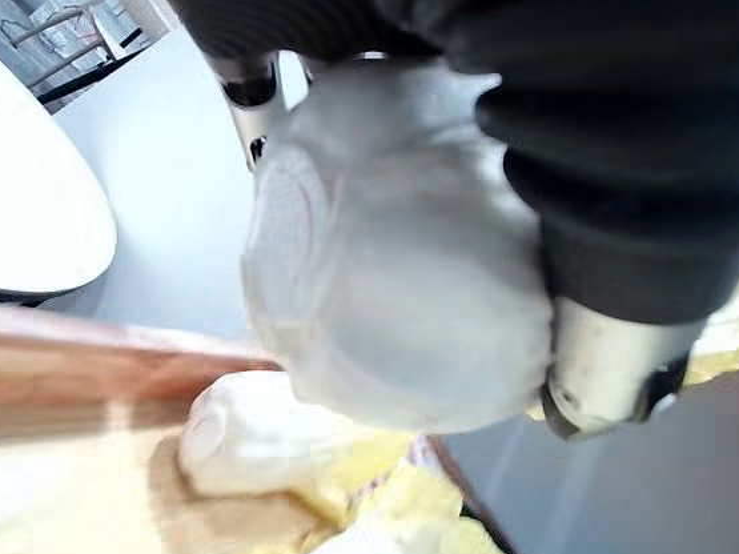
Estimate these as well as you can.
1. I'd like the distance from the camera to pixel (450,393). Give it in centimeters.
8.2 centimeters
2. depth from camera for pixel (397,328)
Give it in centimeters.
8.1 centimeters
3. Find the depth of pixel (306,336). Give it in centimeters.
9.1 centimeters
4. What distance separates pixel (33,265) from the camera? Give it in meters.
0.626 meters
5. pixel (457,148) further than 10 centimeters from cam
nope
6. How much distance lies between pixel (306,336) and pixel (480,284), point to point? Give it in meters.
0.040 meters
